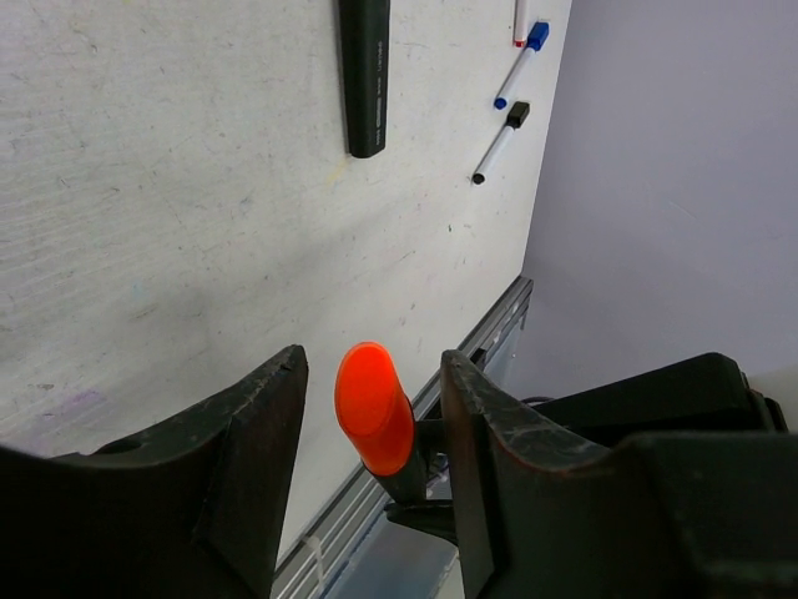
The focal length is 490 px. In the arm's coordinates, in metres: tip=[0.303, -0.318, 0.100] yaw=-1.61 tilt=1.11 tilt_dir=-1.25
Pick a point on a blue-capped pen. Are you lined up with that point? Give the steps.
Blue-capped pen: at (539, 34)
Where the gripper would land, going straight down: (180, 292)
Offset right in the picture ≈ 0.396 m
Offset up in the picture ≈ 0.064 m
Picture right, in the arm's axes = (cos(yaw), sin(yaw)) = (cos(-1.61), sin(-1.61)) = (-0.039, -0.999)
Picture up, in the arm's axes = (-sin(yaw), cos(yaw)) = (0.999, -0.039)
Move = offset right × picture right + offset up × picture up = 0.396 × (-0.039, -0.999) + 0.064 × (0.999, -0.039) = (0.048, -0.398) m
New position = tip + move = (0.303, -0.318) + (0.048, -0.398) = (0.351, -0.716) m
Distance to move = √(0.048² + (-0.398)²) = 0.401 m
Lined up (within 0.02 m)? 0.401 ≥ 0.02, so no
